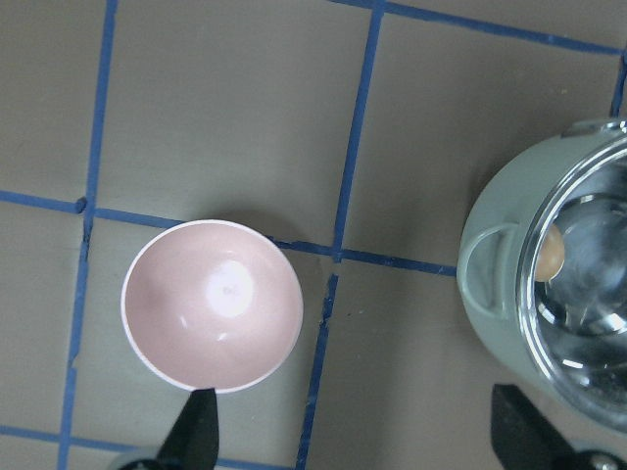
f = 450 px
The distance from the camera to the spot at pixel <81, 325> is 17.4 in.
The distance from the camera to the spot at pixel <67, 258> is 17.1 in.
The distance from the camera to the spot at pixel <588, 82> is 17.0 in.
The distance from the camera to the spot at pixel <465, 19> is 16.6 in.
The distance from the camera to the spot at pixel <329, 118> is 16.8 in.
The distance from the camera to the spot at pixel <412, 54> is 16.7 in.
